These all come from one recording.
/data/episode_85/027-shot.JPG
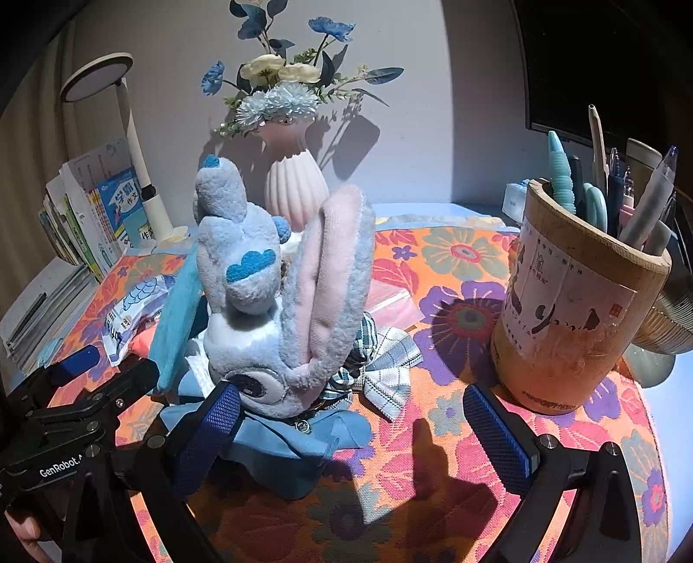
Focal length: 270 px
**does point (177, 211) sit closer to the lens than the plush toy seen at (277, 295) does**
No

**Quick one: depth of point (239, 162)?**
About 43.3cm

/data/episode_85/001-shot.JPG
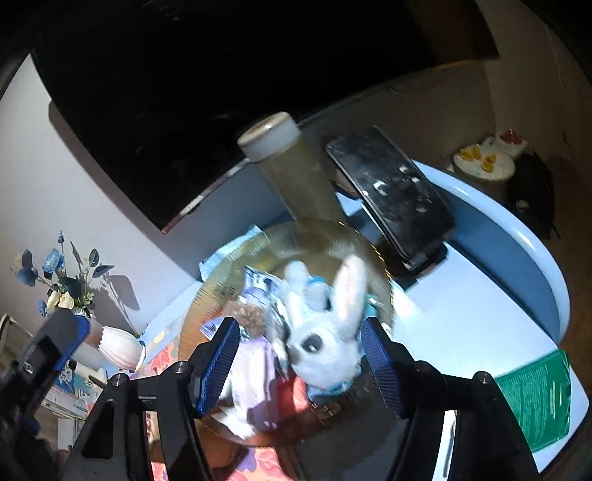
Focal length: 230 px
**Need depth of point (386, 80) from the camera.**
About 26.9cm

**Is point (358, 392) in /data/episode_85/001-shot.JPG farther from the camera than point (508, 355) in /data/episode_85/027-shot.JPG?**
Yes

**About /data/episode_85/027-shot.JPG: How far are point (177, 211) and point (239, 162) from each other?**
About 22.0cm

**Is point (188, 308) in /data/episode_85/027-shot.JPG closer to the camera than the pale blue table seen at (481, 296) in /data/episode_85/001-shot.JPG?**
Yes

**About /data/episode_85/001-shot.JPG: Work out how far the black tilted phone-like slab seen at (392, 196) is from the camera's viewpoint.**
About 22.1cm

